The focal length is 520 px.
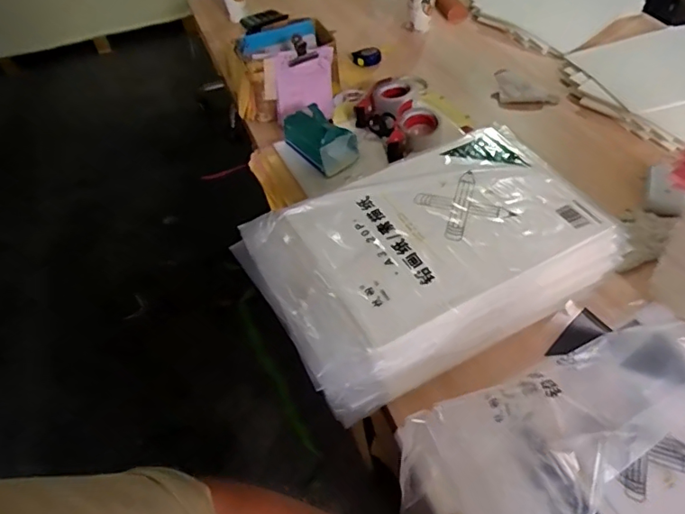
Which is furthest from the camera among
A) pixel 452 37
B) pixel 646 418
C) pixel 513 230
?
pixel 452 37

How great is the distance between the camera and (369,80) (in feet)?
4.326

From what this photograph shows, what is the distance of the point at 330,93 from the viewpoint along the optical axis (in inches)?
47.58

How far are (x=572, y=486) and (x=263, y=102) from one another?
943mm

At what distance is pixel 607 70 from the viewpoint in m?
1.236

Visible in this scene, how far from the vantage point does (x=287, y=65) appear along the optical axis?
1135 mm

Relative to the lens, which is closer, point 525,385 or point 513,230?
point 525,385

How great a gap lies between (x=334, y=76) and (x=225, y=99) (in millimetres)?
1206

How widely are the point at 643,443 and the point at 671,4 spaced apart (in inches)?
70.26

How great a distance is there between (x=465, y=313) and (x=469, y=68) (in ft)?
2.674

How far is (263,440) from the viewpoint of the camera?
4.860ft

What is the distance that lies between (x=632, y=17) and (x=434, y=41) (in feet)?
1.799

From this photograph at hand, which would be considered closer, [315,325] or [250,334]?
[315,325]

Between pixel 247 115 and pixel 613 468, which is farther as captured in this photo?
pixel 247 115

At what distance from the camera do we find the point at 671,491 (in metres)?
0.668

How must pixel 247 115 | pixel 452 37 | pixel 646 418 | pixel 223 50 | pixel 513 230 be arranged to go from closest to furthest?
pixel 646 418
pixel 513 230
pixel 247 115
pixel 452 37
pixel 223 50

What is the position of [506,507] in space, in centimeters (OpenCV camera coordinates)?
(20.3, 31.1, 64.1)

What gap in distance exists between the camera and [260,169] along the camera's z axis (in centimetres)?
108.0

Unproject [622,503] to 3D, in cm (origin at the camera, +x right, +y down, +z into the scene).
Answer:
(36.1, 31.8, 66.0)

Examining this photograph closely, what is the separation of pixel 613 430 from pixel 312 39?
100.1cm

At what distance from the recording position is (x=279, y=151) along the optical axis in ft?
3.588

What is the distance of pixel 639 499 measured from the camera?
662 mm

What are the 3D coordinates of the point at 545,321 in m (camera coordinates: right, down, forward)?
(0.324, 0.103, 0.821)
